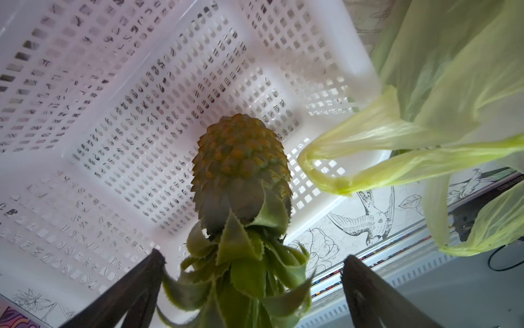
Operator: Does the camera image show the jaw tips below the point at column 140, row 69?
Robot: Yes.
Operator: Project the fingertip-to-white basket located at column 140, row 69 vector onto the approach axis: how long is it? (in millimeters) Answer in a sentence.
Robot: Ignoring sideways offset, the white basket is ahead of the fingertips along the gripper's axis by 175 millimeters.
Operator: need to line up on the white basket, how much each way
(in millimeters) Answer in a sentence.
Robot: Before approaching the white basket, the arm must first move 131 millimeters to the left and 80 millimeters up.
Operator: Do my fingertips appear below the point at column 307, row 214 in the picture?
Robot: Yes.
